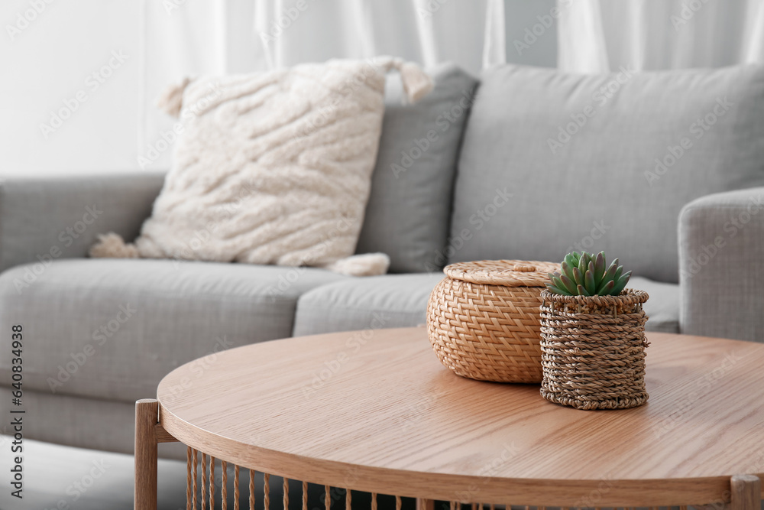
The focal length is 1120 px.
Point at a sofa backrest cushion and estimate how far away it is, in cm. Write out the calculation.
Location: (417, 172)
Opposite edges: (394, 271), (440, 65)
Apparent size = sqrt((440 - 394)**2 + (271 - 65)**2) = 211 px
Real size ~ 42.4 cm
Depth = focal length * real size / apparent size = 1120 * 42.4 / 211 = 225.1 cm
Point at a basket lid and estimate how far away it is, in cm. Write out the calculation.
Location: (503, 272)
Opposite edges: (443, 271), (559, 269)
Apparent size = sqrt((559 - 443)**2 + (271 - 269)**2) = 116 px
Real size ~ 14.0 cm
Depth = focal length * real size / apparent size = 1120 * 14.0 / 116 = 135.2 cm
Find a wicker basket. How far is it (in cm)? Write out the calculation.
Location: (490, 319)
Opposite edges: (477, 378), (502, 260)
Apparent size = sqrt((502 - 477)**2 + (378 - 260)**2) = 121 px
Real size ~ 14.2 cm
Depth = focal length * real size / apparent size = 1120 * 14.2 / 121 = 131.4 cm
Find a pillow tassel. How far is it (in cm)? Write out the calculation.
Location: (113, 248)
Opposite edges: (92, 245), (137, 250)
Apparent size = sqrt((137 - 92)**2 + (250 - 245)**2) = 45 px
Real size ~ 8.9 cm
Depth = focal length * real size / apparent size = 1120 * 8.9 / 45 = 221.5 cm
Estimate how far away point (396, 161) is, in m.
2.252
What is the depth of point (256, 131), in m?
2.220
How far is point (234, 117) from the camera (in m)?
2.264
